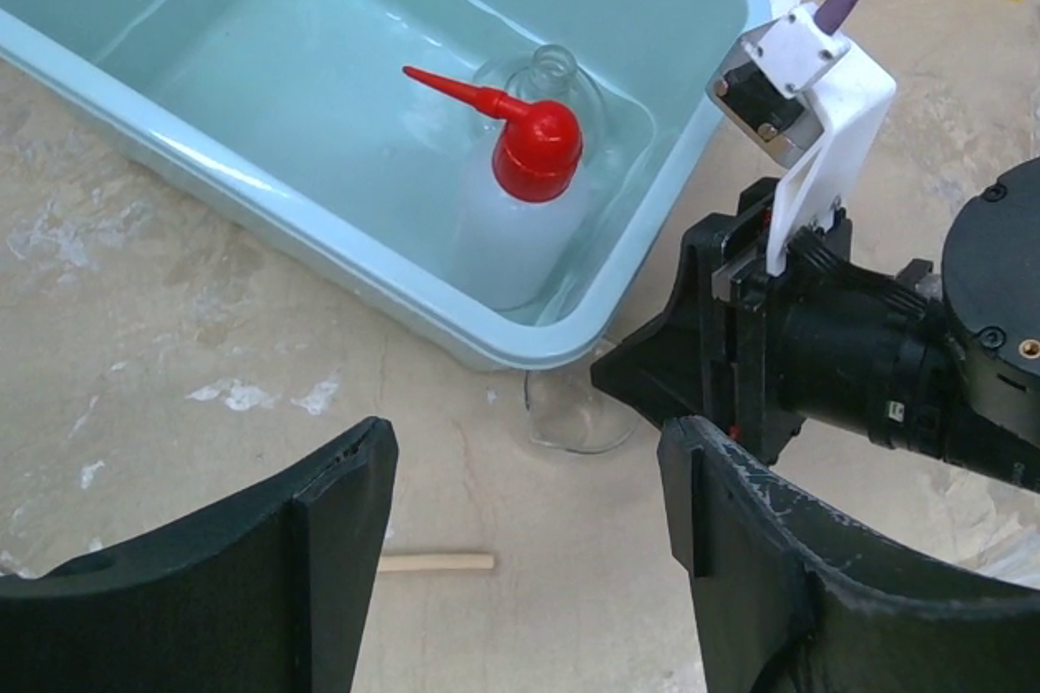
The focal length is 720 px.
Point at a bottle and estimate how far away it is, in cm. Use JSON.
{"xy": [543, 75], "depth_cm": 38.0}
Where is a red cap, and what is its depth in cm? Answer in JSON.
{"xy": [538, 150], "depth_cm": 26.8}
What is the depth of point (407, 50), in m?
0.429
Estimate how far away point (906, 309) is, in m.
0.227
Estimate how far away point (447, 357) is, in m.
0.382
